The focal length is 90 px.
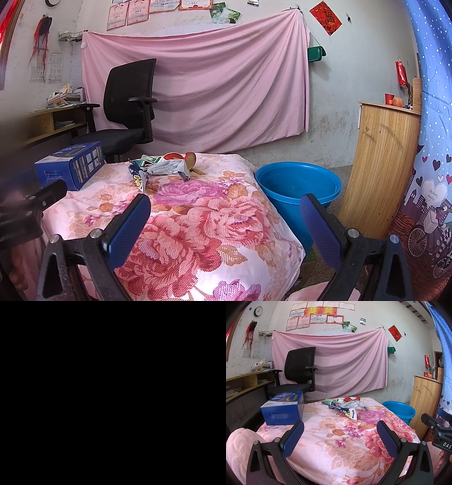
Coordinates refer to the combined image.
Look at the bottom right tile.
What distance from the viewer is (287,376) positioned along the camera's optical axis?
102.5cm

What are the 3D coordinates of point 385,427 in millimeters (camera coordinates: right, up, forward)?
(52, -36, 84)

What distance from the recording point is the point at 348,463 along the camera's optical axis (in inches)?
5.13

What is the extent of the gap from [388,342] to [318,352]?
1.242m

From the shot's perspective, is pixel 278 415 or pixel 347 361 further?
pixel 347 361

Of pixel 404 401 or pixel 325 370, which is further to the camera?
pixel 404 401

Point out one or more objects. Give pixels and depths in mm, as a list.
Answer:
- floral quilt (339,442): 184 mm

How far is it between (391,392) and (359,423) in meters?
1.648

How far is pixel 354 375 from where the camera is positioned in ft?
4.199

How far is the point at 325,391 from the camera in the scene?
126.6 centimetres

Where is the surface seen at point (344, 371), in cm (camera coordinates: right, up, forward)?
(7.1, 35.8, 123.8)

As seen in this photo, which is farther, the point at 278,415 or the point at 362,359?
the point at 362,359

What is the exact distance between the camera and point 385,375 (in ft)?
4.407

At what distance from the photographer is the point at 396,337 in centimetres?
122.4

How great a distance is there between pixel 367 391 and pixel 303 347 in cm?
121.6

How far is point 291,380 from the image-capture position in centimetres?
106.5

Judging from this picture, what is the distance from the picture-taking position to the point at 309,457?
0.139m

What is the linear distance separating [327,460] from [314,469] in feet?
0.113
